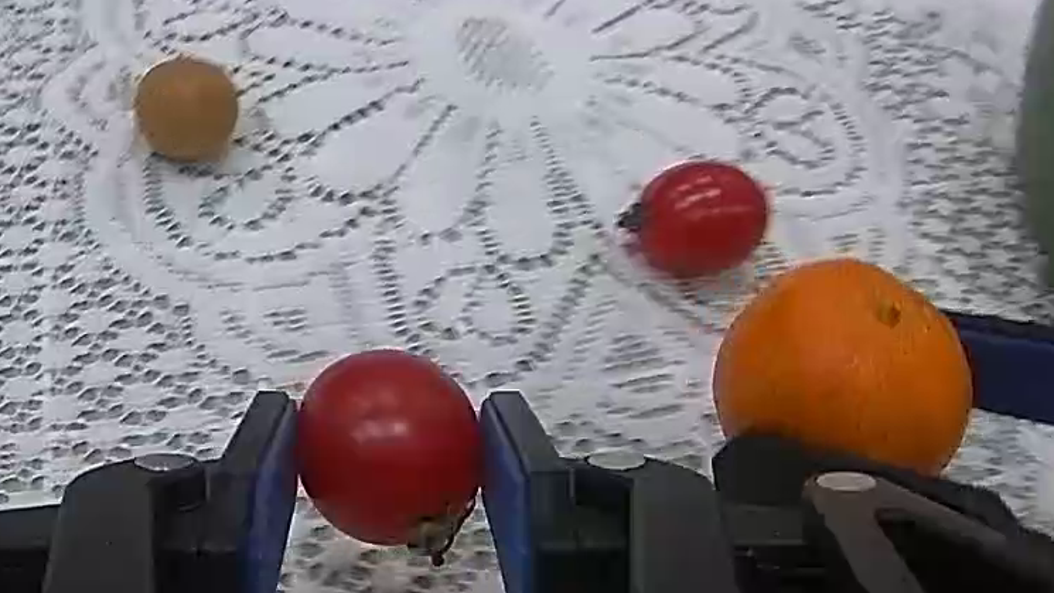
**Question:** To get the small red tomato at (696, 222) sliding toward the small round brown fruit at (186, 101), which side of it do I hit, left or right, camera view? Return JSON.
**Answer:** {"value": "right"}

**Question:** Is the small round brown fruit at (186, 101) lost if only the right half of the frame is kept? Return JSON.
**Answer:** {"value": "yes"}

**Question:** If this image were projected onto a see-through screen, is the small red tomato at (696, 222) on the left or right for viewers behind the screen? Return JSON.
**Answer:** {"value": "left"}

